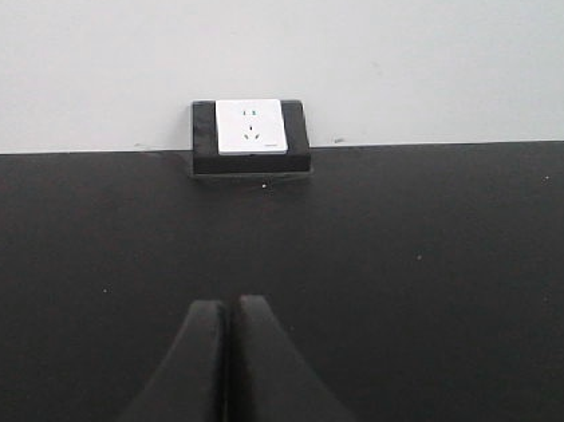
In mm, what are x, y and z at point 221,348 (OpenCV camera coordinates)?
(-9, 21, 100)

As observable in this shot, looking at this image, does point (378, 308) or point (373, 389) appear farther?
point (378, 308)

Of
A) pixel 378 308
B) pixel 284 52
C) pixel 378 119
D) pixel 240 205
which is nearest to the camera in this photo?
pixel 378 308

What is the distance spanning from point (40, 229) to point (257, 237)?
0.220 metres

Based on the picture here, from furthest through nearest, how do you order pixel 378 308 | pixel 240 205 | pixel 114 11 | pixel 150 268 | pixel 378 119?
pixel 378 119 > pixel 114 11 > pixel 240 205 > pixel 150 268 > pixel 378 308

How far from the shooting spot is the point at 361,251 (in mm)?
645

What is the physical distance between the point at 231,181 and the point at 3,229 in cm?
26.3

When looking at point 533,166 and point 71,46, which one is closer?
point 71,46

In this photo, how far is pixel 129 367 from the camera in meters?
0.472

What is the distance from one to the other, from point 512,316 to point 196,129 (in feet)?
1.404

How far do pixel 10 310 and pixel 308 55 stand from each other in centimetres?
49.5

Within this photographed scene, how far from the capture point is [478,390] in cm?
47.2

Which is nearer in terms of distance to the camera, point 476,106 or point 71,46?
point 71,46

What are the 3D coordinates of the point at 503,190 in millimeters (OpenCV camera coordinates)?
(253, -24, 787)

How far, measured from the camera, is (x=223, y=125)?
814 mm

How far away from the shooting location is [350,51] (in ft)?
2.792

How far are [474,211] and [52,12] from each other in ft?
1.774

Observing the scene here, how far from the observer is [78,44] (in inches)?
31.28

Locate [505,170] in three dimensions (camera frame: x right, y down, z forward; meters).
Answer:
(0.275, -0.051, 0.844)

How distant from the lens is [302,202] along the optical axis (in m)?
0.735

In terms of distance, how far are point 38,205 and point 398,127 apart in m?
0.483

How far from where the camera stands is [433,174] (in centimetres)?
82.2

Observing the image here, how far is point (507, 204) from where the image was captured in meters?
0.752
